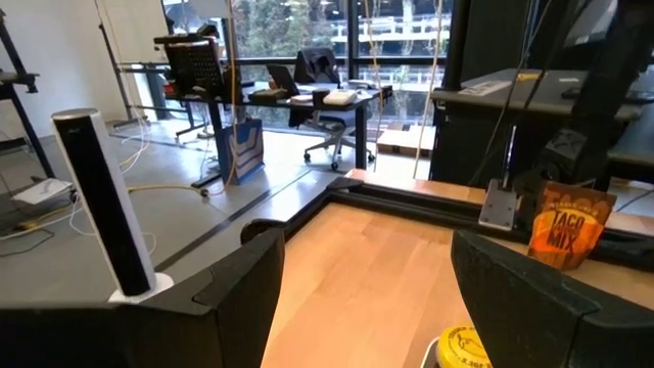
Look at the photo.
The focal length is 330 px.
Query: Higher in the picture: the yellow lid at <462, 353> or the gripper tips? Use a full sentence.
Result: In the picture, the gripper tips appear higher than the yellow lid at <462, 353>.
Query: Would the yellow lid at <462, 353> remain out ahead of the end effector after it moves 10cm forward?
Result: no
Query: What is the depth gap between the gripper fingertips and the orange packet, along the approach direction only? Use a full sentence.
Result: The approach depth from the fingertips to the orange packet is about 29.5cm.
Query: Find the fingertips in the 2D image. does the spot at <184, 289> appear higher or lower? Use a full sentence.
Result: In the 2D image, the spot at <184, 289> appears lower than the fingertips.
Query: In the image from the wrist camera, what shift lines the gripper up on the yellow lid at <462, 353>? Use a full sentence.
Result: Lining the jaws up with the yellow lid at <462, 353> requires a translation of 8.1cm right and 13.0cm down.
